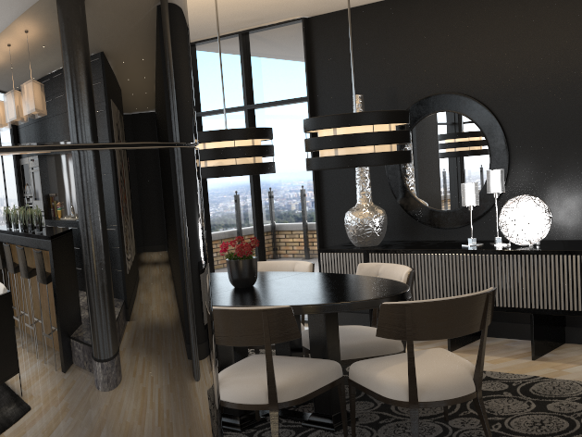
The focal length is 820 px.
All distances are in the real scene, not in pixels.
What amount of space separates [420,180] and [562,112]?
1.23 m

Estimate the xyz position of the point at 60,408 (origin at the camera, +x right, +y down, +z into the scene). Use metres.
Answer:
(-0.29, 0.24, 1.00)

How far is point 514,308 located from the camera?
5699 millimetres

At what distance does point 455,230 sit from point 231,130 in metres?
2.72

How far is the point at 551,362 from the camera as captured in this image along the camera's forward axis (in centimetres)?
557

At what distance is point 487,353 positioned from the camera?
5.95 meters

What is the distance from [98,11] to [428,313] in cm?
285

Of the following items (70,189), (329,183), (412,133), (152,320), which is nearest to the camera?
(70,189)

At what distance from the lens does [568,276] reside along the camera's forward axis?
5.45 m

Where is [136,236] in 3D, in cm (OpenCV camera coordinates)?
(-21, 2, 110)

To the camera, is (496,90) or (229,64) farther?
(229,64)

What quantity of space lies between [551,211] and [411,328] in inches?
97.6

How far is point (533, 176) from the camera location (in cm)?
616

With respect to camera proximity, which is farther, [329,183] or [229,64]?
[229,64]

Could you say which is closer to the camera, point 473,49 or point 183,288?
point 183,288

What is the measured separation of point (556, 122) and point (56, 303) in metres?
5.54

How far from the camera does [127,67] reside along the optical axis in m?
1.10

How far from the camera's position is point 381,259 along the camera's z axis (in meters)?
6.34

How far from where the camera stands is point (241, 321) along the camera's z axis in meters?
3.83

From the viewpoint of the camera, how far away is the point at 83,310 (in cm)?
102

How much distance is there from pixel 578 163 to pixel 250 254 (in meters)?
2.68

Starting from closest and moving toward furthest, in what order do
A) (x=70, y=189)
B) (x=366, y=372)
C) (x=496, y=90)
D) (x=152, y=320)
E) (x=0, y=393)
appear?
(x=0, y=393) < (x=70, y=189) < (x=152, y=320) < (x=366, y=372) < (x=496, y=90)

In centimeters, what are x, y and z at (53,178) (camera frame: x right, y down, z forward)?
(-29, -5, 100)
